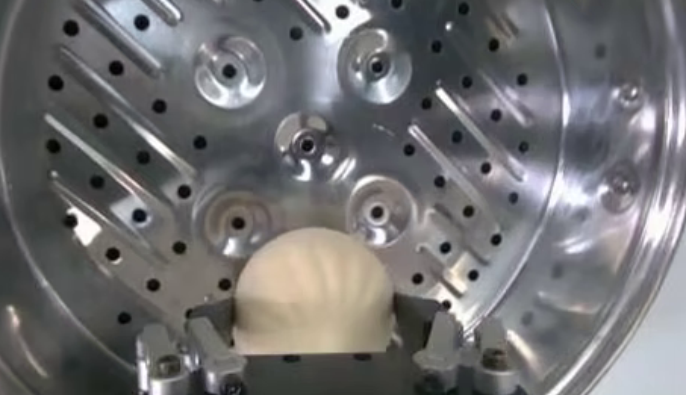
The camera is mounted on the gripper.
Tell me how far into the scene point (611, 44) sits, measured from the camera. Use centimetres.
24.5 cm.
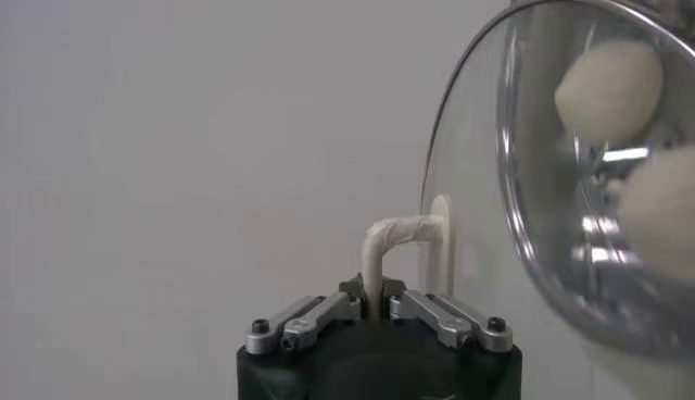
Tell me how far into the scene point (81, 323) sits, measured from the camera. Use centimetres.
49.6 cm.
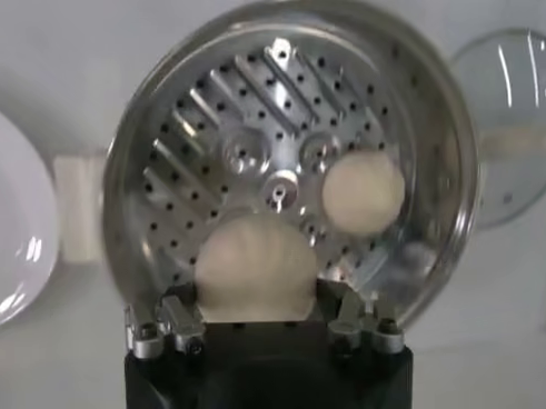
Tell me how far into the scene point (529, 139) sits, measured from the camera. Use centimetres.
49.5 cm.
